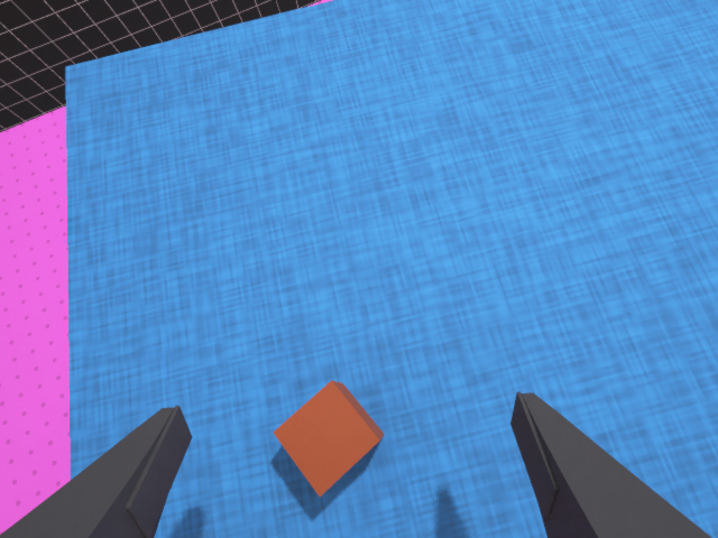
The estimated depth of the cube seen at <328, 435> from the camera is 0.172 m.
The segment joining the spot at <288, 447> and the cube seen at <328, 435> has a length of 0.017 m.
The 3D distance between the spot at <201, 24> and the spot at <689, 364> comes to 0.604 m.
